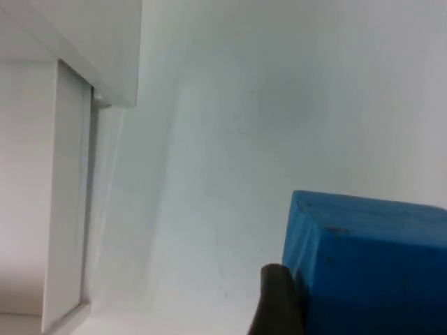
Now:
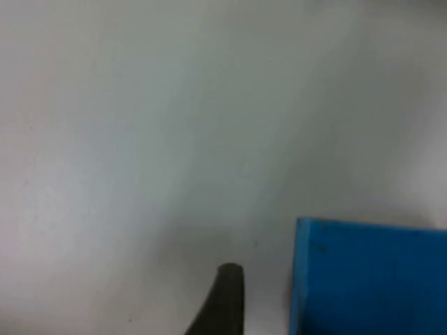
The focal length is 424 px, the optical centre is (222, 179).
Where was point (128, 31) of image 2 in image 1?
out of view
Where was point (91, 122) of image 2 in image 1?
out of view
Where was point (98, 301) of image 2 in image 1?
out of view
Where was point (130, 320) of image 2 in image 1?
out of view
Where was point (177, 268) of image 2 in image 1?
out of view
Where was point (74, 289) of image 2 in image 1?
out of view
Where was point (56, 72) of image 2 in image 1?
out of view
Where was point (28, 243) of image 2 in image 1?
out of view
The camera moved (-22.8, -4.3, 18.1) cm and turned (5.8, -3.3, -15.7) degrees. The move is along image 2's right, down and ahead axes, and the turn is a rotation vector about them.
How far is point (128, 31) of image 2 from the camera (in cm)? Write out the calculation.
In image 1: out of view, so can't triangulate
Depth by eye ≈ 17.2 cm
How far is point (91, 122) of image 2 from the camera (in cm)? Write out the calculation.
In image 1: out of view, so can't triangulate
Depth by eye ≈ 17.3 cm
